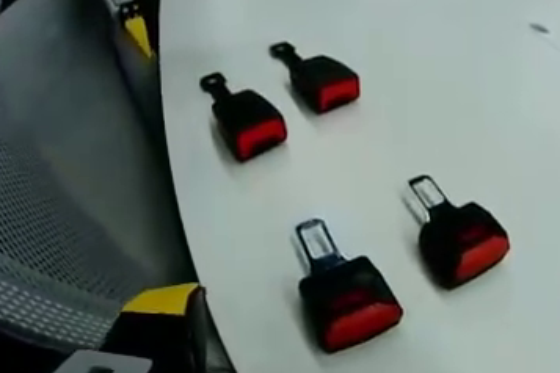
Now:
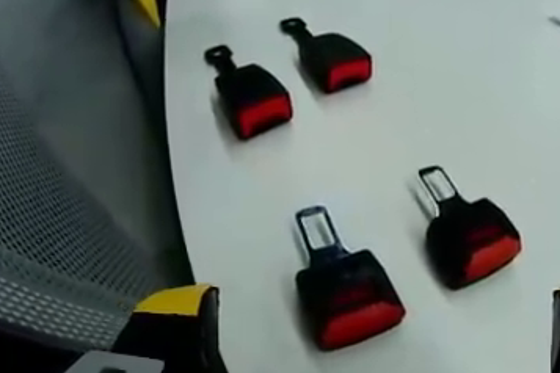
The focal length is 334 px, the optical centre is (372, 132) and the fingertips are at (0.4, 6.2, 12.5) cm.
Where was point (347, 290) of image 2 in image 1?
[347, 295]
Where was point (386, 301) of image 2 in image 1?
[384, 303]
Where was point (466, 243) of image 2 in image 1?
[457, 245]
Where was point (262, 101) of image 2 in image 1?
[258, 123]
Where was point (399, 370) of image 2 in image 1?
[399, 367]
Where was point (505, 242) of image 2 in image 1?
[494, 241]
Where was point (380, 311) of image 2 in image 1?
[379, 312]
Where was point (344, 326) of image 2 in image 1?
[346, 329]
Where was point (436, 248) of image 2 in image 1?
[429, 251]
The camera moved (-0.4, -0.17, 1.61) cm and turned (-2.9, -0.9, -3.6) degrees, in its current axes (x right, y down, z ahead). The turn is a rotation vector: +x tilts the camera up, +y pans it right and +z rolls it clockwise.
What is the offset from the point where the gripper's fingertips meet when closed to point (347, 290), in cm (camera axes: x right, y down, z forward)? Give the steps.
Same point in image 1: (347, 295)
Lens distortion: large, but it has little effect on this depth
Corrected for the turn = (347, 295) rotated by (2.9, 0.9, 3.6) degrees = (343, 273)
Parallax in y = 273 - 290 = -17 px
Pixels from centre = 273 - 132 = 141 px
Depth = (focal length × move down - pixels from centre × move ahead) / parallax = (334 × (-0.17) - 141 × 1.61) / (-17) = (-56.78 - 227.01) / (-17) = -283.79 / (-17) = 16.7 cm
Right of the camera ≈ -1.3 cm
Down from the camera ≈ 8.6 cm
From the fingertips = (right, down, depth) - fingertips = (-1.3, 8.6, 16.7) - (0.4, 6.2, 12.5) = (-1.7, 2.4, 4.2) cm
Would closing now pinch that exact spot? no
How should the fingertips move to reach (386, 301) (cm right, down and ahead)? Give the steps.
Same point in image 1: (384, 303)
Lens distortion: large, but it has little effect on this depth
Corrected for the turn = (384, 303) rotated by (2.9, 0.9, 3.6) degrees = (379, 283)
Parallax in y = 283 - 301 = -18 px
Pixels from centre = 283 - 132 = 151 px
Depth = (focal length × move down - pixels from centre × move ahead) / parallax = (334 × (-0.17) - 151 × 1.61) / (-18) = (-56.78 - 243.11) / (-18) = -299.89 / (-18) = 16.7 cm
Right of the camera ≈ 0.8 cm
Down from the camera ≈ 9.3 cm
From the fingertips = (right, down, depth) - fingertips = (0.8, 9.3, 16.7) - (0.4, 6.2, 12.5) = (0.4, 3.1, 4.2) cm
Would closing now pinch that exact spot? no
